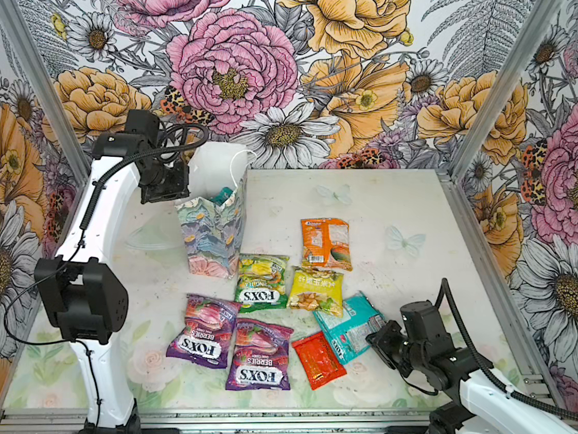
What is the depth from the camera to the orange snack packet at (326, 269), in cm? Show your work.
Opposite edges: (303, 267), (350, 271)
True size ~ 12.2 cm
Size in the image = sqrt((350 - 303)**2 + (271 - 267)**2) = 47 px
Focal length ~ 390 px
Distance = focal length * true size / size in the image = 390 * 12.2 / 47 = 101.2 cm
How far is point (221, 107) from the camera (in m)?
1.091
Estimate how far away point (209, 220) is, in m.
0.861
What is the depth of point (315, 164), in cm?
127.0
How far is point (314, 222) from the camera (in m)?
1.093
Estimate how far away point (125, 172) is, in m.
0.594
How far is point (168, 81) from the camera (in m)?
1.036
